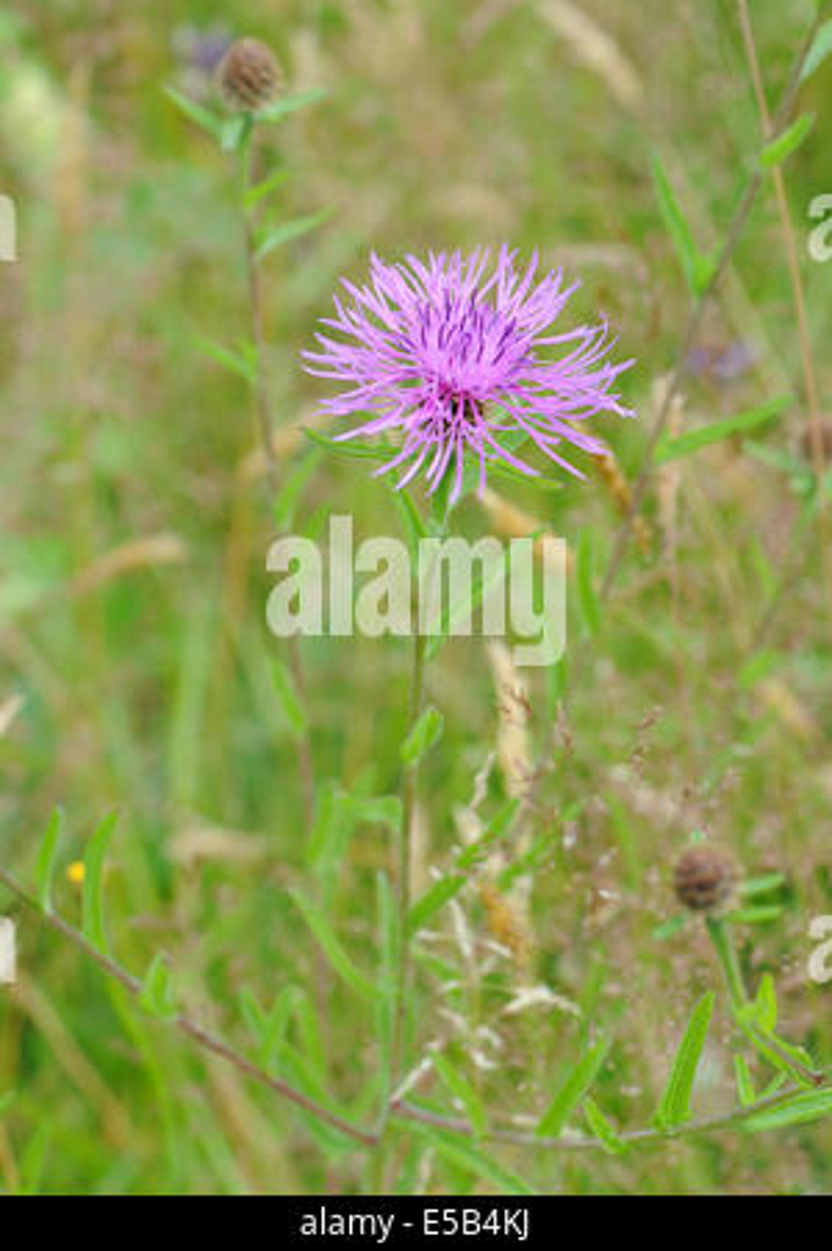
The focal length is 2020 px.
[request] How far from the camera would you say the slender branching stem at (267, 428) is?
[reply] 35.6 cm.
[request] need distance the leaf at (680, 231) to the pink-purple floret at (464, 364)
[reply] 6.1 cm.
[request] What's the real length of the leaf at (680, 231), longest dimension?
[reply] 2.3 cm.
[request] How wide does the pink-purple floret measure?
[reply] 4.8 cm.
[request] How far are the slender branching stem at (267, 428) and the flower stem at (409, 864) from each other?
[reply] 8.7 cm.
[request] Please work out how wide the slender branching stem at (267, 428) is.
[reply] 0.2 cm.
